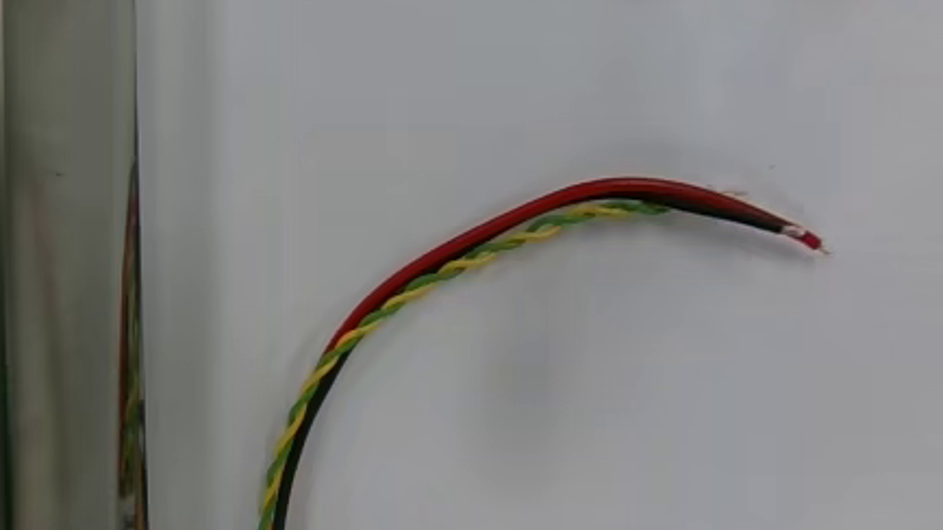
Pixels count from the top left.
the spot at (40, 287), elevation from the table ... 2.1 cm.
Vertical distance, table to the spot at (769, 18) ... 0.0 cm.
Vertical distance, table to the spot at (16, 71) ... 2.4 cm.
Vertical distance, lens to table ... 13.4 cm.
